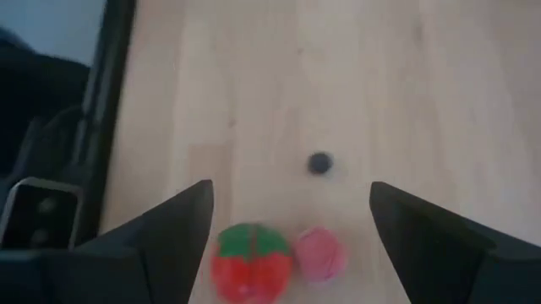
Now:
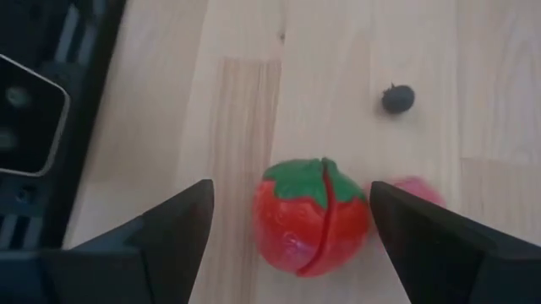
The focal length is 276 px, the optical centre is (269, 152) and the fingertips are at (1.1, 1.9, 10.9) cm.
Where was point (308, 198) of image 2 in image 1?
[239, 256]
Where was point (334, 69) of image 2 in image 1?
[272, 144]
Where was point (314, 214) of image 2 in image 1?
[243, 266]
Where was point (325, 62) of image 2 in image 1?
[266, 139]
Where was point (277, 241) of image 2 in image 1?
[222, 287]
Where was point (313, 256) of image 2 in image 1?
[246, 296]
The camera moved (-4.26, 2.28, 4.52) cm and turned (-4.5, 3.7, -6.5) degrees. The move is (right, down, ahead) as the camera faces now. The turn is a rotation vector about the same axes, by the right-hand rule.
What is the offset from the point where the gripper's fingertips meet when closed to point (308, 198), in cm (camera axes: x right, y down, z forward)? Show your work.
In image 1: (239, 256)
Lens distortion: small
With the camera's turn undone = (239, 256) rotated by (4.5, -3.7, 6.5) degrees = (212, 228)
Shift in x = 212 - 308 = -96 px
Pixels from centre = 212 - 269 = -57 px
Depth = (focal length * move right - pixels from centre * move ahead) / shift = (276 * (-4.26) - (-57) * 4.52) / (-96) = (-1175.76 - (-257.64)) / (-96) = -918.12 / (-96) = 9.6 cm
Right of the camera = (x - centre x) * depth / focal length = (308 - 269) * 9.6 / 276 = 1.4 cm
Down from the camera = (y - centre y) * depth / focal length = (198 - 152) * 9.6 / 276 = 1.6 cm
From the fingertips = (right, down, depth) - fingertips = (1.4, 1.6, 9.6) - (1.1, 1.9, 10.9) = (0.3, -0.3, -1.3) cm
Between the fingers? yes
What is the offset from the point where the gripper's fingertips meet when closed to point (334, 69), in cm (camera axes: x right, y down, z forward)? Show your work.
In image 1: (272, 144)
Lens distortion: small
With the camera's turn undone = (272, 144) rotated by (4.5, -3.7, 6.5) degrees = (256, 122)
Shift in x = 256 - 334 = -78 px
Pixels from centre = 256 - 269 = -13 px
Depth = (focal length * move right - pixels from centre * move ahead) / shift = (276 * (-4.26) - (-13) * 4.52) / (-78) = (-1175.76 - (-58.76)) / (-78) = -1117 / (-78) = 14.3 cm
Right of the camera = (x - centre x) * depth / focal length = (334 - 269) * 14.3 / 276 = 3.4 cm
Down from the camera = (y - centre y) * depth / focal length = (69 - 152) * 14.3 / 276 = -4.3 cm
From the fingertips = (right, down, depth) - fingertips = (3.4, -4.3, 14.3) - (1.1, 1.9, 10.9) = (2.3, -6.2, 3.4) cm
Between the fingers? no
